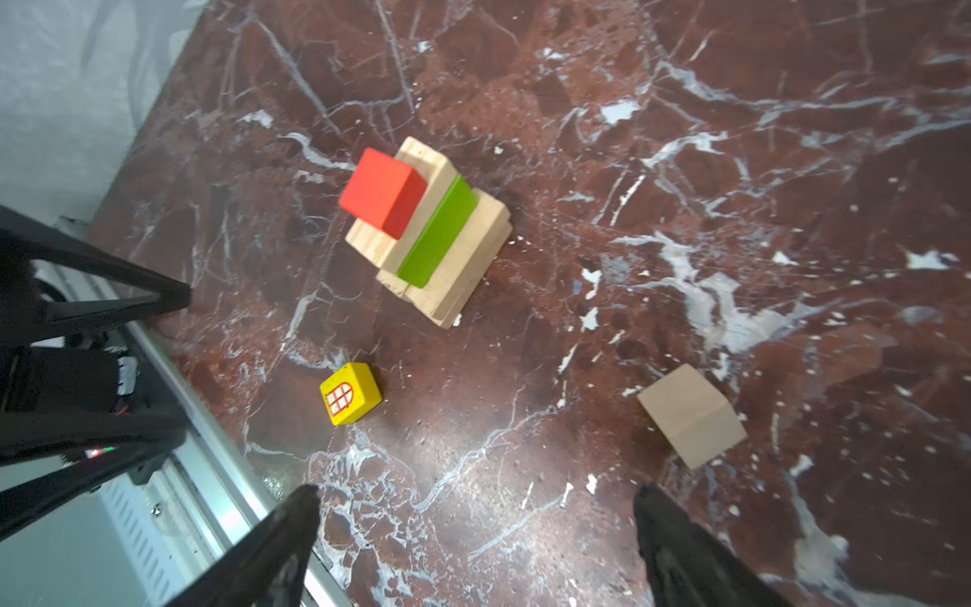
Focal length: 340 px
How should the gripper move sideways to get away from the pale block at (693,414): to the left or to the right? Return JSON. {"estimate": "left"}
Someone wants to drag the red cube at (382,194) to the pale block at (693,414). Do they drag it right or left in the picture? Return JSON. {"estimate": "right"}
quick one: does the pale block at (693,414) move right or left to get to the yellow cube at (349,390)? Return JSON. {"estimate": "left"}
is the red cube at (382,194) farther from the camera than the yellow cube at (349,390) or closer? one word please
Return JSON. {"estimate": "closer"}
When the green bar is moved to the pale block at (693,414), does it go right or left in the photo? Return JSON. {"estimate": "right"}
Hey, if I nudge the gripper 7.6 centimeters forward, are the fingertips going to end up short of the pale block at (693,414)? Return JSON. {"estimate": false}
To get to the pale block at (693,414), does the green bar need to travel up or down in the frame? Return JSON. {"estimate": "down"}
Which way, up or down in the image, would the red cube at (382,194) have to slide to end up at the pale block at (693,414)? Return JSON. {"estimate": "down"}
